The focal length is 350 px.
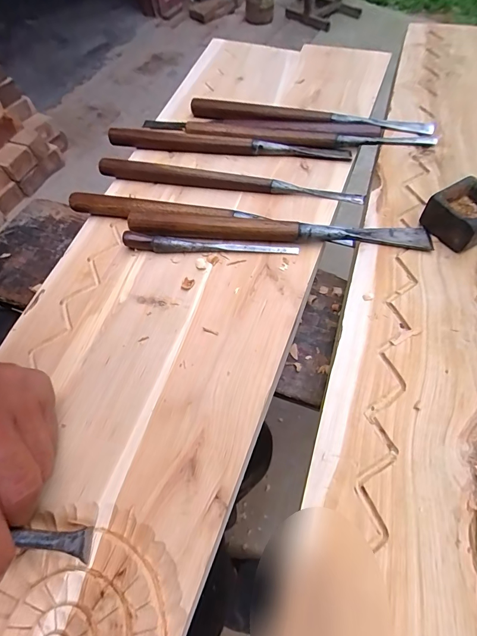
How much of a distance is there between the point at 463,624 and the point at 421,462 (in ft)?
0.235

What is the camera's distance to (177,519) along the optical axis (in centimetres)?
19.6

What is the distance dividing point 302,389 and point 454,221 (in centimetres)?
17.6

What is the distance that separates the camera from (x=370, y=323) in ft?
0.811

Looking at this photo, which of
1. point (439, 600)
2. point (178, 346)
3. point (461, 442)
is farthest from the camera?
point (178, 346)

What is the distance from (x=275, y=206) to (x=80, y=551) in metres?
0.304

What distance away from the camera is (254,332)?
0.259 metres

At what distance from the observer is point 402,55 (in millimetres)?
455

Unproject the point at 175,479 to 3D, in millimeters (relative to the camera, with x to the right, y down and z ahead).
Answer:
(-37, 96, 207)

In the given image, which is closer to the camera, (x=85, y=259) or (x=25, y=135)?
(x=85, y=259)

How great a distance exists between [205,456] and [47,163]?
1.500 meters

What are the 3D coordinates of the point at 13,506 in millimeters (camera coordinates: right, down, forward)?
(-104, 87, 163)

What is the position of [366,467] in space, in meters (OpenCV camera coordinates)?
(0.074, 0.087, 0.199)

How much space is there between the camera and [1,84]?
126.7 centimetres

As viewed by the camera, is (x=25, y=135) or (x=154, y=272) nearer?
(x=154, y=272)

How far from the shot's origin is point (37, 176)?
1.323 metres

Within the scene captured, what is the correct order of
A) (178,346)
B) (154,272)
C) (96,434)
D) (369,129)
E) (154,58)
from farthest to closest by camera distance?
1. (154,58)
2. (369,129)
3. (154,272)
4. (178,346)
5. (96,434)

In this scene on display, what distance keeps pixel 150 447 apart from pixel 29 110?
1584 mm

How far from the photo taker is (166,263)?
29.9 centimetres

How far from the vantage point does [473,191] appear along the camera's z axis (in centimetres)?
27.5

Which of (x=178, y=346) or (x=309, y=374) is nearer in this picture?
(x=178, y=346)

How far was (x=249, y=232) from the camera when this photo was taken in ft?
0.966

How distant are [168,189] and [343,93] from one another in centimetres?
26.2
